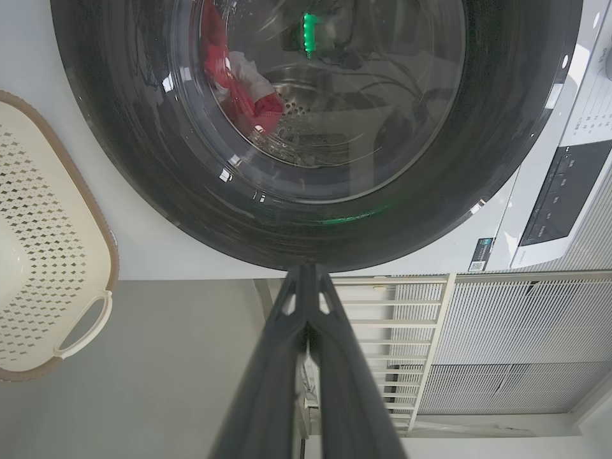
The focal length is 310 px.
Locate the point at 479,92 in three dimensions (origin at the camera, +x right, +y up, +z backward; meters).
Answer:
(0.185, 0.147, -0.332)

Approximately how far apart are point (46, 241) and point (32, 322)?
0.464 ft

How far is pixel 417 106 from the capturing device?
0.380m

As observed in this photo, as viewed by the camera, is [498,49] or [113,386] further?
[113,386]

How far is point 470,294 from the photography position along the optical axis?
168.2 cm

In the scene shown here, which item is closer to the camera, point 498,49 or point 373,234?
point 498,49

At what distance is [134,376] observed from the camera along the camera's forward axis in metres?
0.724

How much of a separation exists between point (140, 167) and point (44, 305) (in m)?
0.256

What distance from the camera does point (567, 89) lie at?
34.2 cm

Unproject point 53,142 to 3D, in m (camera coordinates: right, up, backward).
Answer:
(-0.340, 0.118, -0.413)

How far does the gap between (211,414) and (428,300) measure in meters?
1.238

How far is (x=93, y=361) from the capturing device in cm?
61.1

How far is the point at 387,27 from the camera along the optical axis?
0.370m

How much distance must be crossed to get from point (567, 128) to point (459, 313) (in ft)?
5.367

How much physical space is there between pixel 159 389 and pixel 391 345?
1.559 m

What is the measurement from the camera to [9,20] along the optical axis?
35.3 centimetres

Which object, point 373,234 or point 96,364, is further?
point 96,364

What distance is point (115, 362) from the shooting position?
0.668m

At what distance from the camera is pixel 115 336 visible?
26.68 inches

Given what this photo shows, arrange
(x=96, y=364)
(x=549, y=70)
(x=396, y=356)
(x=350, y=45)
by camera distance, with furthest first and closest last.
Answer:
(x=396, y=356)
(x=96, y=364)
(x=350, y=45)
(x=549, y=70)

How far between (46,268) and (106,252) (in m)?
0.099

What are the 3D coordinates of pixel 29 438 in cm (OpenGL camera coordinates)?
(-44.9, -34.0, -46.4)

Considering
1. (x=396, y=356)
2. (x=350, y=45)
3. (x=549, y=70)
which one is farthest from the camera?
(x=396, y=356)
